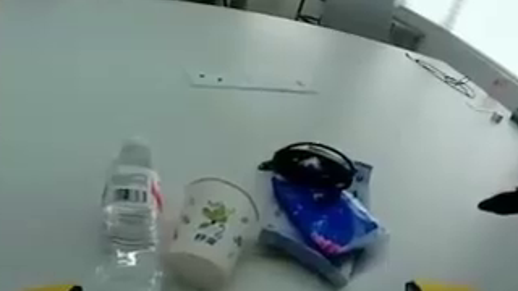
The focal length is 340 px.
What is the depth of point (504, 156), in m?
0.831
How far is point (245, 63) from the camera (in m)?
0.732
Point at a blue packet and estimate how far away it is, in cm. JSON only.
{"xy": [319, 223], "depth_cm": 35.8}
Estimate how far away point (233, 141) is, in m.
0.475
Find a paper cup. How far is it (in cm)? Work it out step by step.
Location: (211, 231)
Opposite edges: (176, 223), (244, 245)
Size in the image = √((244 - 176)² + (245 - 223)²) = 71 px
True size ≈ 5.9 cm
Depth = focal length × true size / size in the image = 340 × 5.9 / 71 = 28.3 cm
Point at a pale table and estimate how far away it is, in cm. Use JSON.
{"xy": [41, 78], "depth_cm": 46.2}
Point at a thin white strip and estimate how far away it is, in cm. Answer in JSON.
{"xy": [251, 83], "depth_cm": 65.5}
